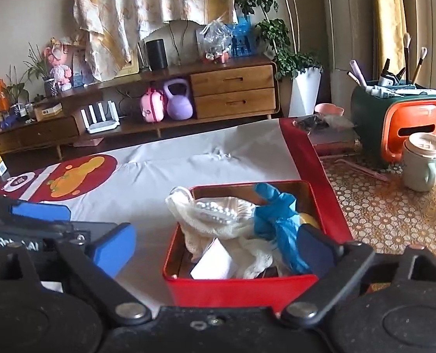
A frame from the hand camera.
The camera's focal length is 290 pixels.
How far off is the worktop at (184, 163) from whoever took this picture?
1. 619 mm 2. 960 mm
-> 1
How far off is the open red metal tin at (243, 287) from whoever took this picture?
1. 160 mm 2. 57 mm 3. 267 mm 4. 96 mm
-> 3
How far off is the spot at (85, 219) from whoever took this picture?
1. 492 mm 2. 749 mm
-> 1
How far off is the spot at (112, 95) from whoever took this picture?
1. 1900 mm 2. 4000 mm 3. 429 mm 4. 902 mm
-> 1
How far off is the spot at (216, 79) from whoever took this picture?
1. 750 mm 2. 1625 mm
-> 2
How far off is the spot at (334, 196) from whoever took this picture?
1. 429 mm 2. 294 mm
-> 1
